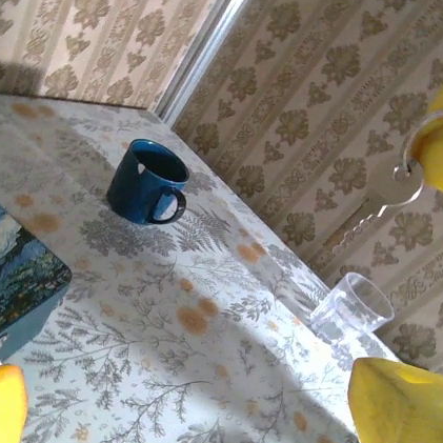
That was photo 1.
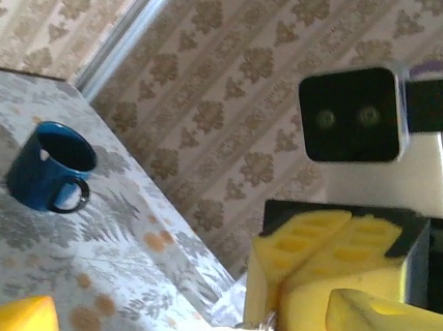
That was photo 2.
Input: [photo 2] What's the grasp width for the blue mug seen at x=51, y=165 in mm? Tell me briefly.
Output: Probably around 99 mm.
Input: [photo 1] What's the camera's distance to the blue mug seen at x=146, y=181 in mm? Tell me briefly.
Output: About 511 mm from the camera.
